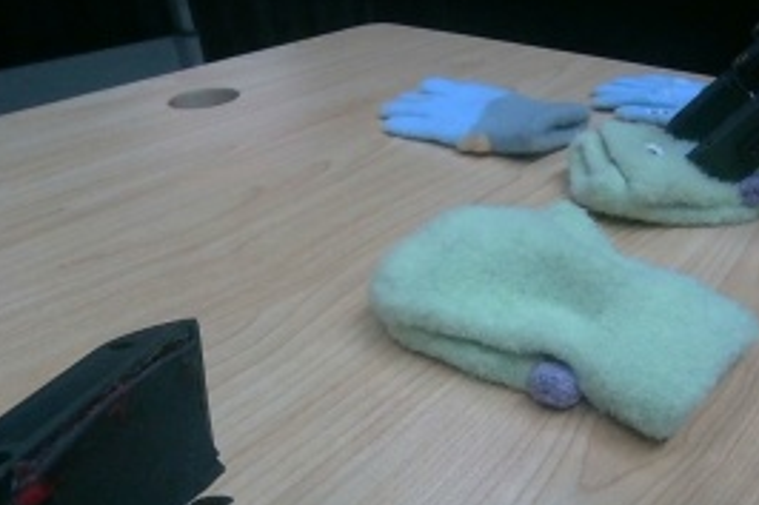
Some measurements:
If a person carried the blue glove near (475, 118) to the pale green fleece mitten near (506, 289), would they be moving it farther from the camera or closer to the camera? Answer: Closer
Is the blue glove down or up from the pale green fleece mitten as it appears in the image? Answer: Up
Is it left or right that the pale green fleece mitten needs to move in order to be horizontally centred in the image? Answer: Left
